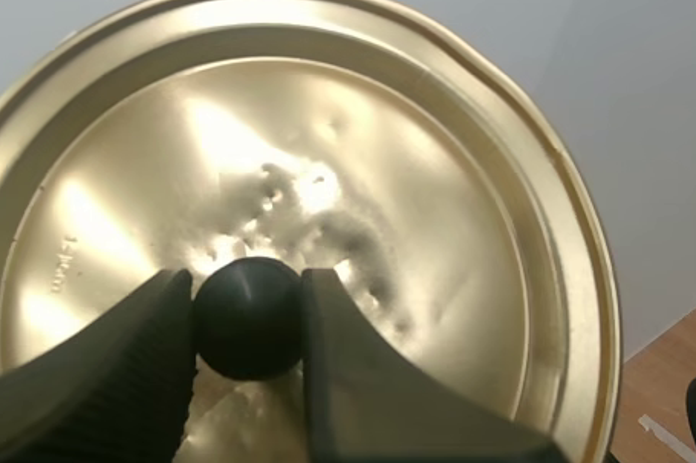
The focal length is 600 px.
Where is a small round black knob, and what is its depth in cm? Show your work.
Location: (247, 304)
Opposite edges: (247, 259), (247, 379)
Size in the image = 379 − 259 = 120 px
Real size ≈ 2.5 cm
Depth = focal length × real size ÷ size in the image = 600 × 2.5 ÷ 120 = 12.5 cm
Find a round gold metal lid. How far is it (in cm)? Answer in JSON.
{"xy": [305, 124], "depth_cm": 15.7}
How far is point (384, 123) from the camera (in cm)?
15.7
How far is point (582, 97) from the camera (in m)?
0.546
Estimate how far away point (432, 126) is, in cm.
15.7
